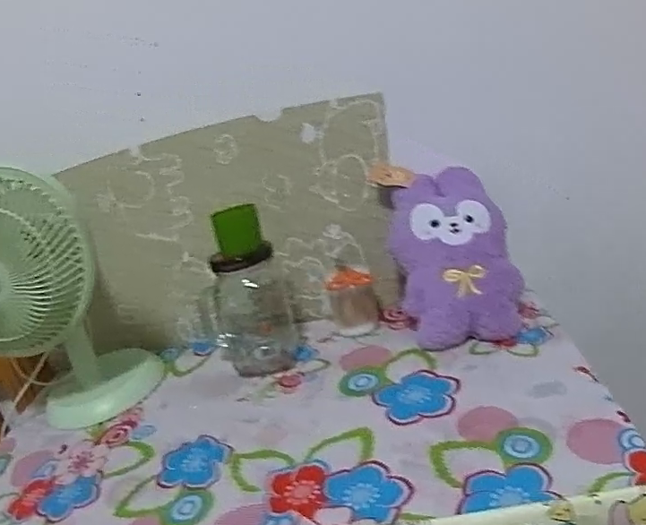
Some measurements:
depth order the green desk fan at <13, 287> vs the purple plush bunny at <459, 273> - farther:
purple plush bunny
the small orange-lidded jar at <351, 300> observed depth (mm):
653
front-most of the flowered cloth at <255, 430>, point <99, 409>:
flowered cloth at <255, 430>
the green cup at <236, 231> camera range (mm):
587
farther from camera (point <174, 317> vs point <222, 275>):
point <174, 317>
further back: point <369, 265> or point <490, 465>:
point <369, 265>
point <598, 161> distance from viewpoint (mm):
671
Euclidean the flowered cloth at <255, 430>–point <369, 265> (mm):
297
